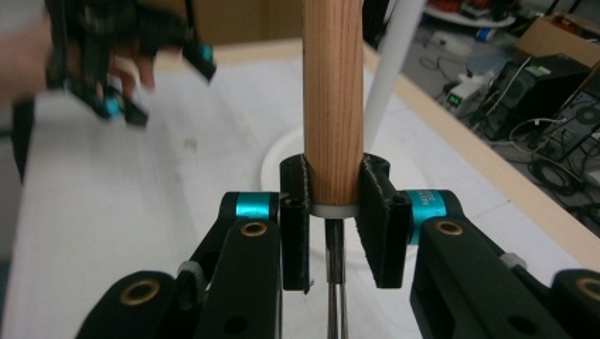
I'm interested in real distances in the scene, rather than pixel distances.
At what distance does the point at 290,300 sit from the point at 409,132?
30.0 cm

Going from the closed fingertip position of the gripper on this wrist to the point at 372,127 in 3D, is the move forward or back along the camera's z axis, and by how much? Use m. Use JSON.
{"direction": "forward", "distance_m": 0.177}

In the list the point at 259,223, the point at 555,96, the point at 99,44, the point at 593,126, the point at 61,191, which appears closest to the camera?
the point at 259,223

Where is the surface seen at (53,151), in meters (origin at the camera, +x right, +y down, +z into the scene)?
(-0.283, -0.020, 0.350)

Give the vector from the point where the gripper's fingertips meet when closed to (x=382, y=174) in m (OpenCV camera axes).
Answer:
(0.016, -0.005, -0.021)

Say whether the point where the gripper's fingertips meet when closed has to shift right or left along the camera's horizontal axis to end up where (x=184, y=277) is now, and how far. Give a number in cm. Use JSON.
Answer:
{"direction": "left", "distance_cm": 3.1}

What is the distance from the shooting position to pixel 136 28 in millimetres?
281

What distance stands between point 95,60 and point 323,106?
24.3 centimetres

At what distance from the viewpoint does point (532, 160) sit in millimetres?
1449

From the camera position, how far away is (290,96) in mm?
476

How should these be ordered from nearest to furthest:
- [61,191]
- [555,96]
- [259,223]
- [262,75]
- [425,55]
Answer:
[259,223] < [61,191] < [262,75] < [555,96] < [425,55]

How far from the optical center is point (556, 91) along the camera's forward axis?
1.378 metres

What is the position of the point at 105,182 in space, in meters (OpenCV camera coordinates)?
(-0.208, 0.015, 0.328)

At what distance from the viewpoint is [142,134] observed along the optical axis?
0.383 m

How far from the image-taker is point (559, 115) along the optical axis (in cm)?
136.3

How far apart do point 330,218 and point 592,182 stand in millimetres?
1734

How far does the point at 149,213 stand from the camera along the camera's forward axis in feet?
1.008

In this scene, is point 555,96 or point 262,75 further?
point 555,96

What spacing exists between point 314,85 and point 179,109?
0.380 metres

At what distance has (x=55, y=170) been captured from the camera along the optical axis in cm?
33.1

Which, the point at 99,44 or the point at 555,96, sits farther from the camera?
the point at 555,96

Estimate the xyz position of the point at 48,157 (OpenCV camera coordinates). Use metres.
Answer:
(-0.282, -0.013, 0.343)

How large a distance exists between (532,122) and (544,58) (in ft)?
0.985

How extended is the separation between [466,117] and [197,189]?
1.581 m

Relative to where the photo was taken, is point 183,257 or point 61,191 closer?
point 183,257

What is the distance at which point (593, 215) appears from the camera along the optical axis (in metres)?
1.119

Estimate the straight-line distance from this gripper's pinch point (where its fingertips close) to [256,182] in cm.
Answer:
24.5
